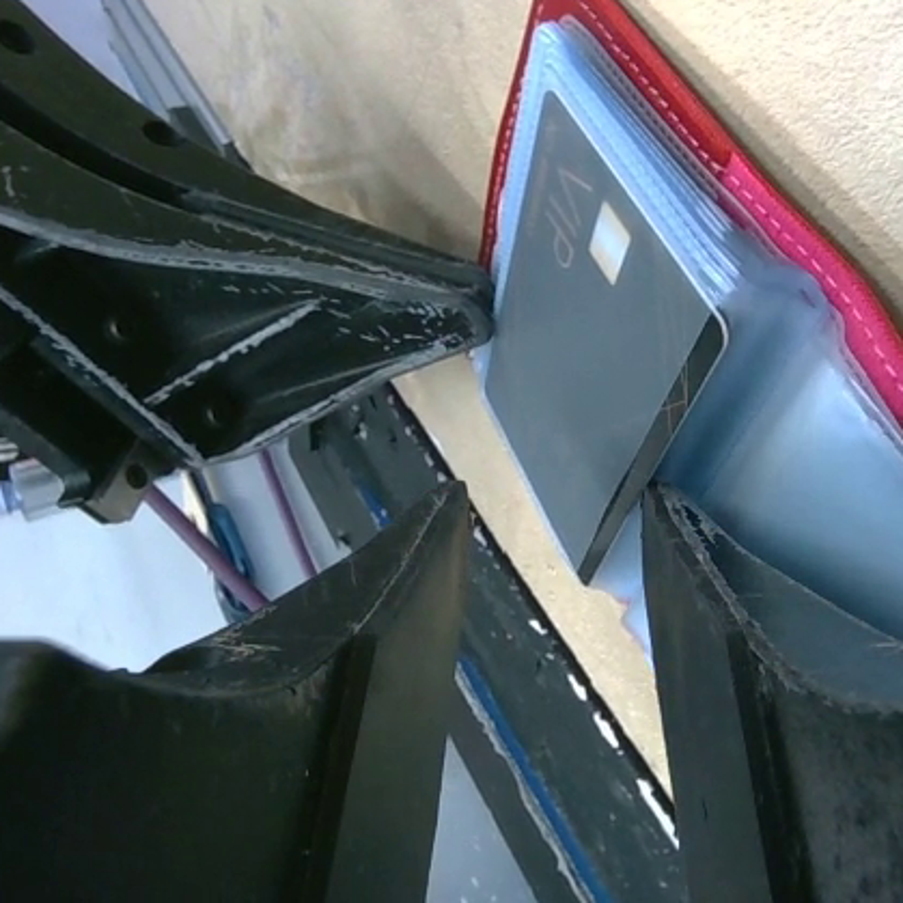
Verify: TCP axis passes within 0.012 meters of the black card.
Answer:
No
Relative to my gripper, is the card holder @ (865, 386) on the left or the right?
Answer:
right
